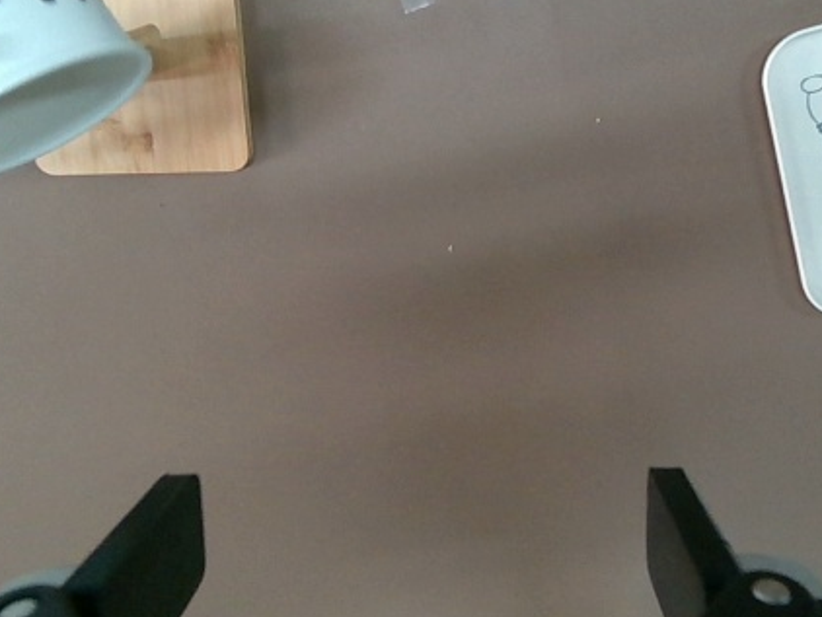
Distance between end-effector fingertips and the white cup, in inches? No need to be exact. Spell it out. -> nine inches
